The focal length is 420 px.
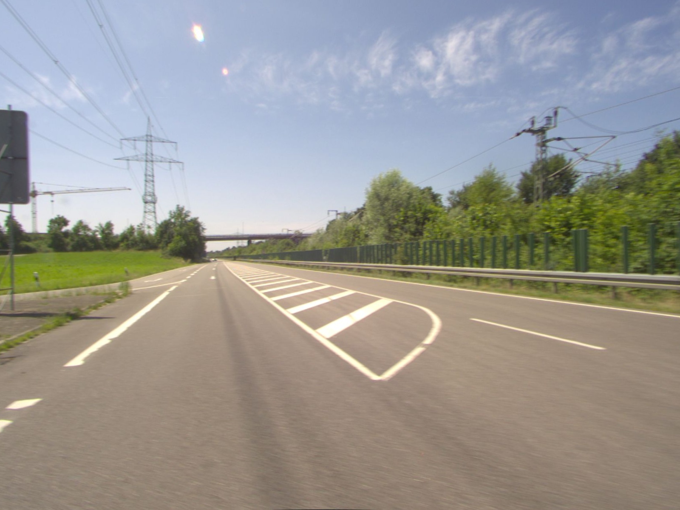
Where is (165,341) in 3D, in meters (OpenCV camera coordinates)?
(-3.19, 1.52, 7.48)

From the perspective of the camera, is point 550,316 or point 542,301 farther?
point 542,301

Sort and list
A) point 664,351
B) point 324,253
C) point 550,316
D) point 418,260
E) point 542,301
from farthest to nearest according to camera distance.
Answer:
point 324,253 > point 418,260 > point 542,301 > point 550,316 > point 664,351

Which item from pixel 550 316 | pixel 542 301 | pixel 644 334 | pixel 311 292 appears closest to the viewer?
pixel 644 334

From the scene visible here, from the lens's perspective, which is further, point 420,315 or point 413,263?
point 413,263

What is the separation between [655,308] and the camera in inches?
389

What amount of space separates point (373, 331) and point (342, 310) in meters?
3.01

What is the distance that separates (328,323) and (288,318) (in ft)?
3.84

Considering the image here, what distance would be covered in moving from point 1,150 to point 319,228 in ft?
163

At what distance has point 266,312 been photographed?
11009mm

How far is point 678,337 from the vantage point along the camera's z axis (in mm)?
6819

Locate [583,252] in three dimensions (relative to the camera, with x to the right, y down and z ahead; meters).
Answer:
(7.03, -0.07, 12.39)

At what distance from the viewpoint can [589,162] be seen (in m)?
26.5

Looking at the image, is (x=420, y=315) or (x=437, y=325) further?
(x=420, y=315)

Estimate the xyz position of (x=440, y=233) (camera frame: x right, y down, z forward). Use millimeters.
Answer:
(5813, -1208, 24519)

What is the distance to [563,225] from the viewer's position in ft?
54.1

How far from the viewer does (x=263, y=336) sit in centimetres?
770

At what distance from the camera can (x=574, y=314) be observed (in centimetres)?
950

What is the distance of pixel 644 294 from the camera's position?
12.3 m

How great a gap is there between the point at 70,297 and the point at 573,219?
744 inches

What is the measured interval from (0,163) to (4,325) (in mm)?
5405

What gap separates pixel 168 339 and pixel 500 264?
50.2 ft

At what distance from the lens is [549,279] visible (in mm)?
13186
